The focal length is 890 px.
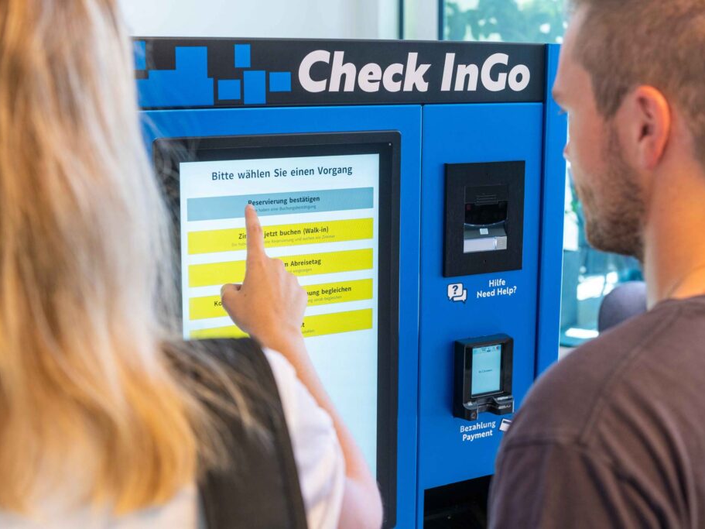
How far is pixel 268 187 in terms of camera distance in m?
1.62

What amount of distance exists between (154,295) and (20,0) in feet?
1.10

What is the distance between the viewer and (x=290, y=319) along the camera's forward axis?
141 centimetres

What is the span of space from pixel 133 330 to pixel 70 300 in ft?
0.22

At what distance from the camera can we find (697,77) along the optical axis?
1.09 meters

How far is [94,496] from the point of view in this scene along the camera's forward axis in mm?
759

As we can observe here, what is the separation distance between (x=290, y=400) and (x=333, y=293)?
33.5 inches

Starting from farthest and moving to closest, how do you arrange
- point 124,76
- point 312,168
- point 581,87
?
point 312,168
point 581,87
point 124,76

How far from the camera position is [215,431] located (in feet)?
2.71

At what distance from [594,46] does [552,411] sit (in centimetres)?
53

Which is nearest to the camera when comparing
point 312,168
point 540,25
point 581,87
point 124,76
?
point 124,76

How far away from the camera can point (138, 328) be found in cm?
82

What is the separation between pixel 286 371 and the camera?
89 centimetres

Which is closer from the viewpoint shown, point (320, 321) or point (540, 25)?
point (320, 321)

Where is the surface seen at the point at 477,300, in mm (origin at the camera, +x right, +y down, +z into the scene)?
(264, 75, 1886)

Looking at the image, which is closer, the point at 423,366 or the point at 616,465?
the point at 616,465

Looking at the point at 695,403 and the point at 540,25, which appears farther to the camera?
the point at 540,25

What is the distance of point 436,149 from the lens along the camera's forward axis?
1.78 meters

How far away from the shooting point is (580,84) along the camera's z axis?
122 centimetres

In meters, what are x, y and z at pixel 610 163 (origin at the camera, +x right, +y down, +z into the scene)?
(0.34, -0.14, 1.19)

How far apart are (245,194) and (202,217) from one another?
9cm

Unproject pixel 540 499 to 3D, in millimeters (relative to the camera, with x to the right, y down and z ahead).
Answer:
(193, 241, 913)

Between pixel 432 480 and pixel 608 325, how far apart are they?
153cm
